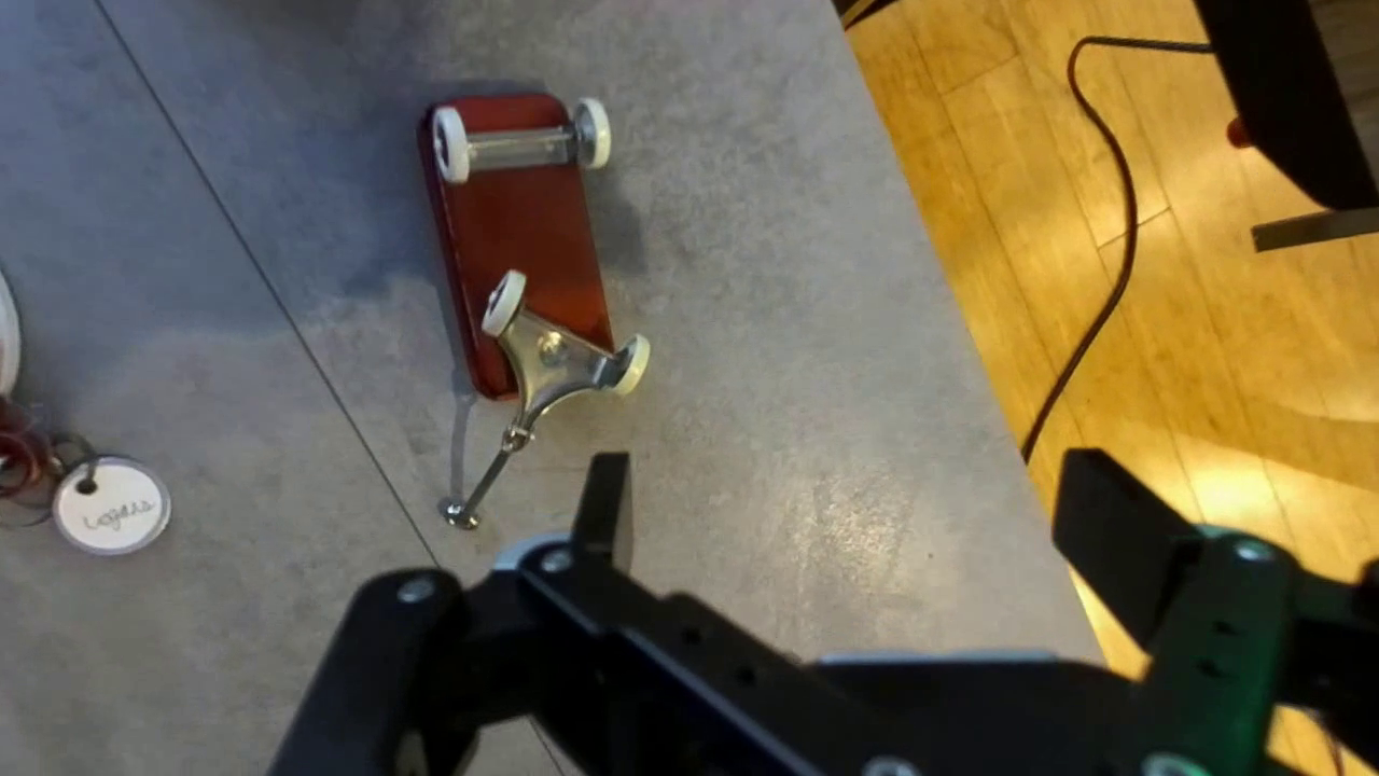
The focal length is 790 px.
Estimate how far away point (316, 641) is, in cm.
27.5
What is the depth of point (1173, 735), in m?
0.074
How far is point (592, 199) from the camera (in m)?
0.281
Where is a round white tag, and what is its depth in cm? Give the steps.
Position in the image: (112, 515)
Edge pixels: (74, 470), (147, 543)
Apparent span = sqrt((147 - 74)**2 + (543 - 470)**2) = 103 px
Actual span ~ 3.2 cm
Distance from the camera = focal length * actual span / apparent span = 790 * 3.2 / 103 = 24.5 cm
